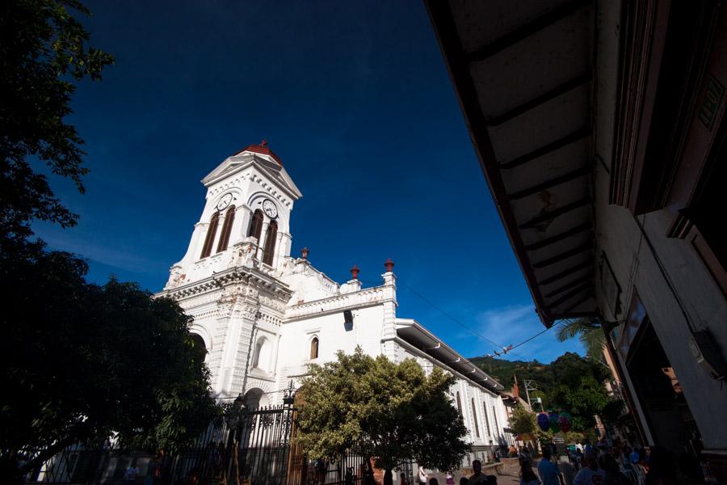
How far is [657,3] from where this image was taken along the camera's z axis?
1.62 metres

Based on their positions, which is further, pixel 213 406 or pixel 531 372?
pixel 531 372

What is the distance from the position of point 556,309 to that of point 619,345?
4.81 ft

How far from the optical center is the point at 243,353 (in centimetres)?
1780

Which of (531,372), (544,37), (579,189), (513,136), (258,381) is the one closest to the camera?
(544,37)

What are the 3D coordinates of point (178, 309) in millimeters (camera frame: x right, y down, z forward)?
(-7372, 2662, 13547)

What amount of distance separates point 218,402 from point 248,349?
2.81 metres

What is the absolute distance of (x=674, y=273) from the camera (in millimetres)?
3061

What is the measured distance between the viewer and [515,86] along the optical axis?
298 centimetres

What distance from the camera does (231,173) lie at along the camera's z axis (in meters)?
25.7

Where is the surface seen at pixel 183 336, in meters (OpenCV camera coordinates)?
(-6.90, 3.61, 13.02)

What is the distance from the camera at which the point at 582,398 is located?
2472 cm

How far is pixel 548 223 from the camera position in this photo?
484 cm

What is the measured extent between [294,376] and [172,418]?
8.11m

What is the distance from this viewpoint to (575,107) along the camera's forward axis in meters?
3.37

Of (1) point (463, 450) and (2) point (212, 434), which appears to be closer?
(1) point (463, 450)

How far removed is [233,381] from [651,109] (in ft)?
60.9

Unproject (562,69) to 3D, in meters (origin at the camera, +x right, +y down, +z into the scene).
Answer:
(1.76, -1.54, 3.01)

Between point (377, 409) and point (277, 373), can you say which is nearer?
point (377, 409)

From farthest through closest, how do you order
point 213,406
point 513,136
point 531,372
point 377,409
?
point 531,372 → point 213,406 → point 377,409 → point 513,136

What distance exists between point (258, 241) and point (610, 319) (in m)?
20.8

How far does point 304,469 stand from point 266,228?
57.4 ft

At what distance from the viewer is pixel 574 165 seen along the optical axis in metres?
4.04
